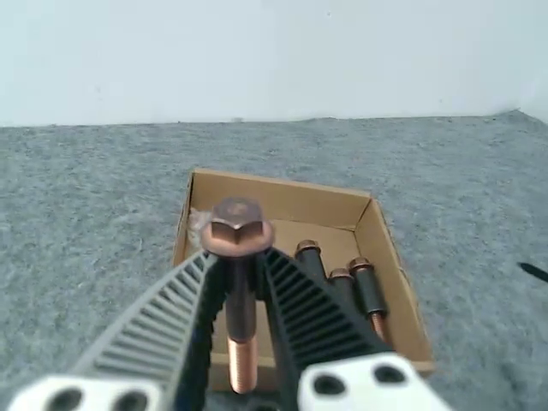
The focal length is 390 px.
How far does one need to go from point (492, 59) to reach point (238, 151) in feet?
1.333

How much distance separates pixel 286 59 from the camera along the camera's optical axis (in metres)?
0.439

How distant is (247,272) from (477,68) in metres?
0.578

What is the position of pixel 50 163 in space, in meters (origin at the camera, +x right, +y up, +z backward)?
(-0.202, 0.039, -0.352)

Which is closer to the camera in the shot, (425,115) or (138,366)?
(138,366)

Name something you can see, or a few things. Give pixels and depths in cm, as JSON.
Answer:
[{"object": "cardboard box", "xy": [377, 223], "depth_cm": 31.3}, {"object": "copper bolt", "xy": [238, 292], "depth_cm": 11.8}]

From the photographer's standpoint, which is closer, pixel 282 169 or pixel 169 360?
pixel 169 360

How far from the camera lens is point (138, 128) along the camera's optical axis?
1.383 feet

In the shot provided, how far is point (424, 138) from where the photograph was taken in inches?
20.78

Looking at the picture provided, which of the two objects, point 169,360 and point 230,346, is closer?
point 169,360

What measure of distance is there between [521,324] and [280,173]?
0.814 feet

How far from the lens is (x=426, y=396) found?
67mm

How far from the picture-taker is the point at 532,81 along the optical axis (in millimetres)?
622

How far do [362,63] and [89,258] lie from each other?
38.0 centimetres

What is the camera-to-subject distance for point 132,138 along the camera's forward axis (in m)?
0.406

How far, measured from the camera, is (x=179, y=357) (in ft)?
0.271

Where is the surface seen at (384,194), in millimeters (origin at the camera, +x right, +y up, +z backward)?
(119, 12, -409)

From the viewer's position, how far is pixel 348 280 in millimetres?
283
